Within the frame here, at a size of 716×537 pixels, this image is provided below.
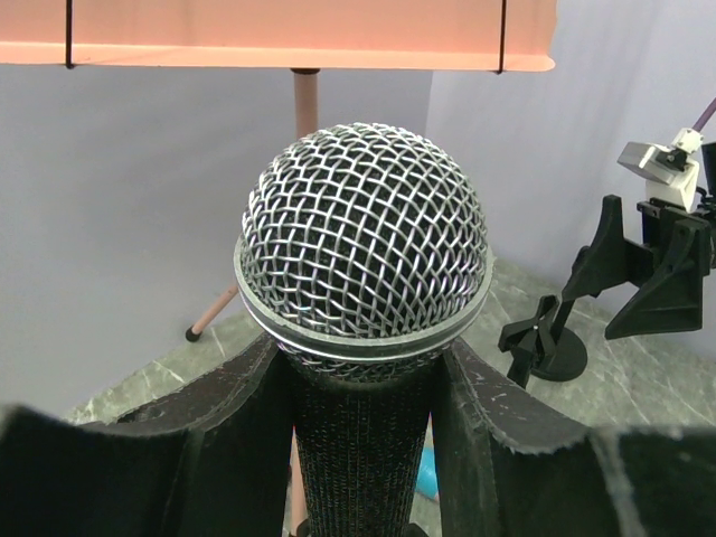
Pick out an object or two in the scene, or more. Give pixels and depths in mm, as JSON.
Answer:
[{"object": "pink music stand", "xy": [252, 28], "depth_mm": 334}, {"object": "round-based clip stand", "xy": [548, 341], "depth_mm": 432}]

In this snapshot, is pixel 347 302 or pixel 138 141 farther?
pixel 138 141

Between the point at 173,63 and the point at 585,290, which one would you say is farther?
the point at 585,290

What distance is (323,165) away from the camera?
0.275 ft

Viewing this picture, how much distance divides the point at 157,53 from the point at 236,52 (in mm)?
50

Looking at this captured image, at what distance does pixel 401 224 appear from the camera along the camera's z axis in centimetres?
7.9

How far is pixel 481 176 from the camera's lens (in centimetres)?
90.5

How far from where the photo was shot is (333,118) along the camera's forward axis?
0.76 meters

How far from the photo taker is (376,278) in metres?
0.08

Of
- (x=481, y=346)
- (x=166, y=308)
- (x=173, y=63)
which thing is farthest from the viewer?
(x=481, y=346)

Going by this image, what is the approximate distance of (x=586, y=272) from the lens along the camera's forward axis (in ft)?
1.69

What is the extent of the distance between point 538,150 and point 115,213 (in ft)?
2.12

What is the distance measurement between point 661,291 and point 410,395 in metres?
0.42

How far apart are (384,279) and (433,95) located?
0.90 metres

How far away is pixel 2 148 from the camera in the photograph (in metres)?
0.46

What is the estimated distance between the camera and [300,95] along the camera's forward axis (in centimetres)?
40.8

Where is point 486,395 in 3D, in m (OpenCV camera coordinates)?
(0.023, 0.023, 0.085)

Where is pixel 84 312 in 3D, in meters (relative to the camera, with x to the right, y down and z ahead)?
(-0.322, 0.052, 0.588)
